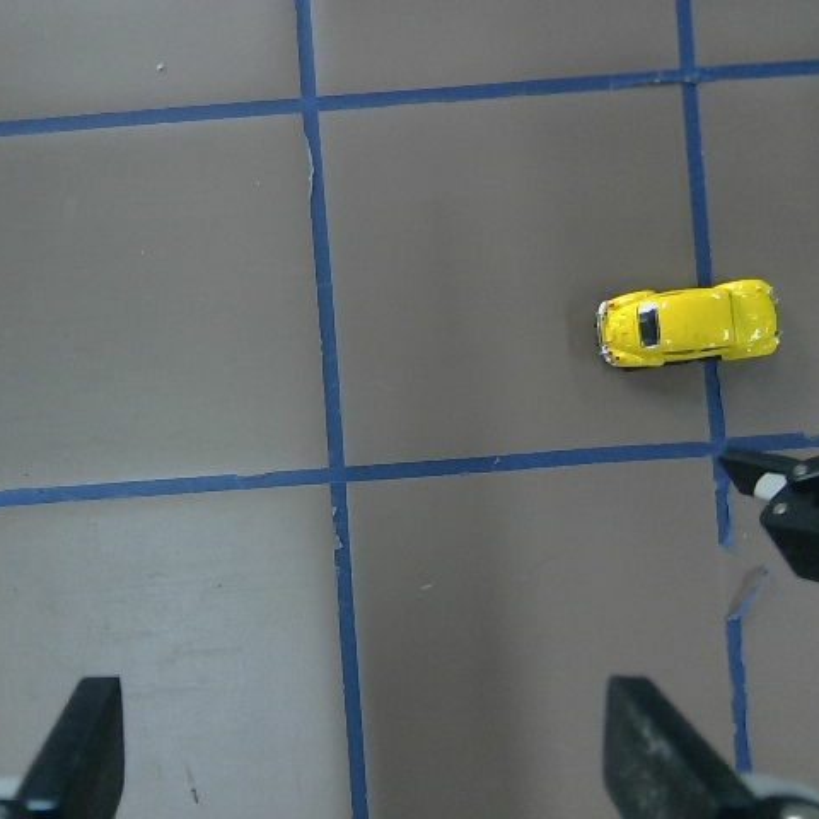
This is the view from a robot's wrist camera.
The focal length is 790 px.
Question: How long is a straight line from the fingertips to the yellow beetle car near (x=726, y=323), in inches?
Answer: 15.9 inches

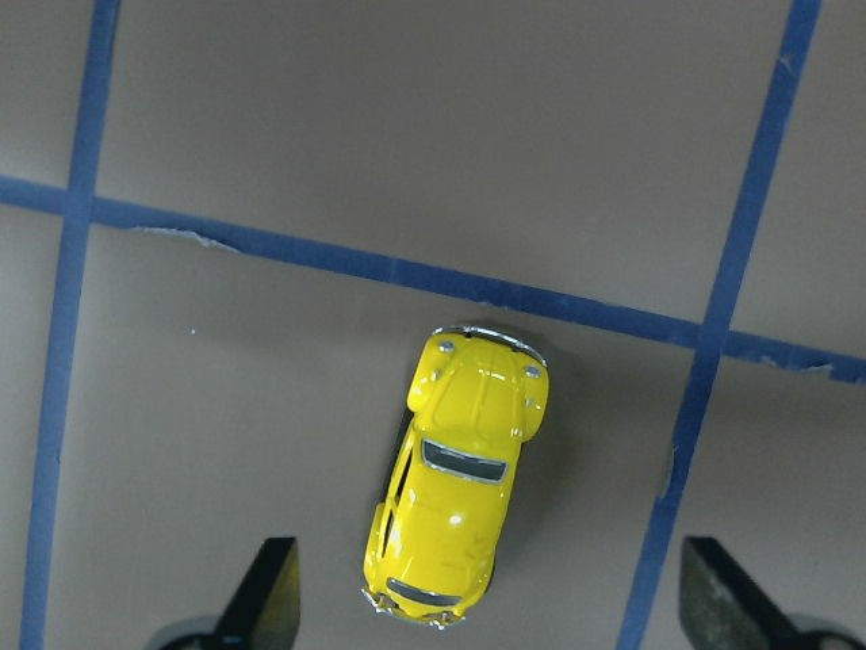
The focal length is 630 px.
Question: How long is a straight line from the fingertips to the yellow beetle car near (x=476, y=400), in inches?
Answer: 2.3 inches

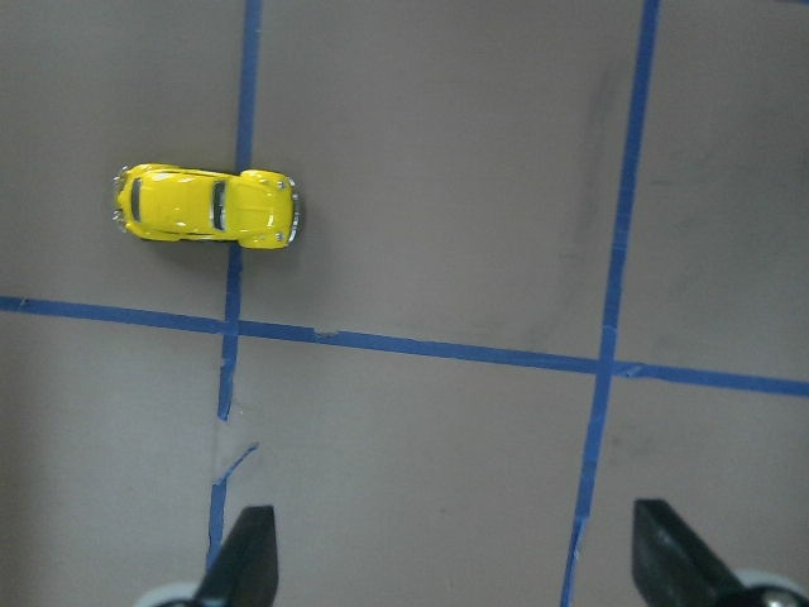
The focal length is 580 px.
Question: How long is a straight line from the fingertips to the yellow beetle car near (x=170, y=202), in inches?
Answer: 10.4 inches

